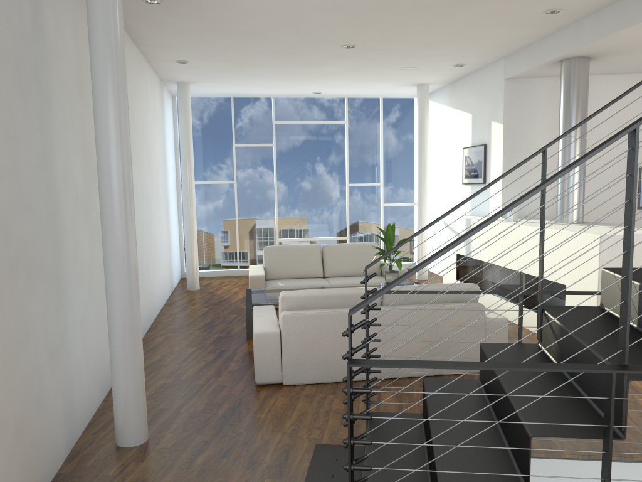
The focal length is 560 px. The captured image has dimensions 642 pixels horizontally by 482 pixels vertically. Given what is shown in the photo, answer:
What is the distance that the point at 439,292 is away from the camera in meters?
2.50

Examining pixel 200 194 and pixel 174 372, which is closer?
pixel 174 372

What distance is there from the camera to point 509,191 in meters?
5.55

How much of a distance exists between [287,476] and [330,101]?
6144 mm

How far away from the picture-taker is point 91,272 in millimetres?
3037

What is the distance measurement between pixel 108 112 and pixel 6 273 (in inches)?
33.5

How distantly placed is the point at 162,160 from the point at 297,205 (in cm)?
218

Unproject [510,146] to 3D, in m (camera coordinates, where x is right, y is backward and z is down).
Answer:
(1.87, -5.50, -1.08)

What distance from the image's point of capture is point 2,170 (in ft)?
6.35

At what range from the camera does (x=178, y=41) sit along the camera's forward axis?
458 cm

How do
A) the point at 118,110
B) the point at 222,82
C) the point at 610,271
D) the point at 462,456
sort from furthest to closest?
1. the point at 222,82
2. the point at 118,110
3. the point at 610,271
4. the point at 462,456

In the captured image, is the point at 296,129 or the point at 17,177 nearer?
the point at 17,177

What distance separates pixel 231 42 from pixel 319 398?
10.2 feet

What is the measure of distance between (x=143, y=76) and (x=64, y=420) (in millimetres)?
3509

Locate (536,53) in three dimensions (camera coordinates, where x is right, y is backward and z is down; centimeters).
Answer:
(187, -483, -175)

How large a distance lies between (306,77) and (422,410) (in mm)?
4343

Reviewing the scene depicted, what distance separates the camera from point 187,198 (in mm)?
6476

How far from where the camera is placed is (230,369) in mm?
3692

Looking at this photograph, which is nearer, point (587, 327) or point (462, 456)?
point (462, 456)

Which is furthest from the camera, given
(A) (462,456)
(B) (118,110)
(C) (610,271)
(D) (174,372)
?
(D) (174,372)

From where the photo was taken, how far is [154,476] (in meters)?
2.33

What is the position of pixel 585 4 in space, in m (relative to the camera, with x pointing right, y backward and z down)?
(1.82, -3.83, -1.73)

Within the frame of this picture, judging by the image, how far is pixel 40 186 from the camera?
230 cm
